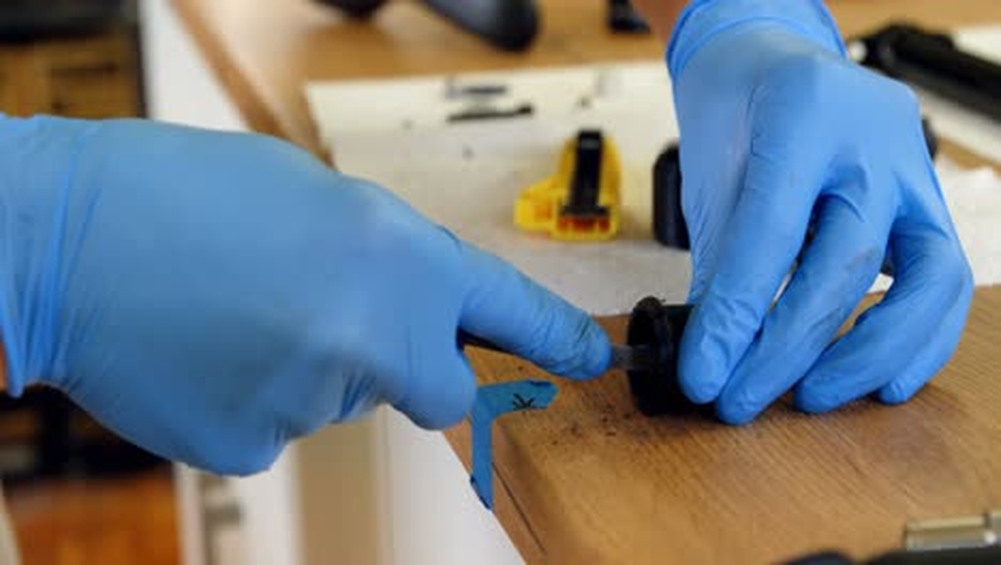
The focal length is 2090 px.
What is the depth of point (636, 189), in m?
0.89
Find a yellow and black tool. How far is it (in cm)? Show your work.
Location: (576, 193)
Edges: (544, 232), (612, 146)
Apparent size = √((612 − 544)² + (232 − 146)²) = 110 px
Physical size ≈ 4.4 cm
Depth = focal length × physical size / apparent size = 2090 × 4.4 / 110 = 83.6 cm
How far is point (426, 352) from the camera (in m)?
0.66
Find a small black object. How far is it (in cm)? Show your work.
Location: (664, 347)
Edges: (655, 298), (659, 414)
Apparent size = √((659 − 655)² + (414 − 298)²) = 116 px
Physical size ≈ 3.8 cm
Depth = focal length × physical size / apparent size = 2090 × 3.8 / 116 = 68.5 cm
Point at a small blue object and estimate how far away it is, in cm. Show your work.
Location: (486, 418)
Edges: (473, 489), (527, 379)
Apparent size = √((527 − 473)² + (489 − 379)²) = 123 px
Physical size ≈ 4.0 cm
Depth = focal length × physical size / apparent size = 2090 × 4.0 / 123 = 68.0 cm
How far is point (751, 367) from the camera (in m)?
0.68
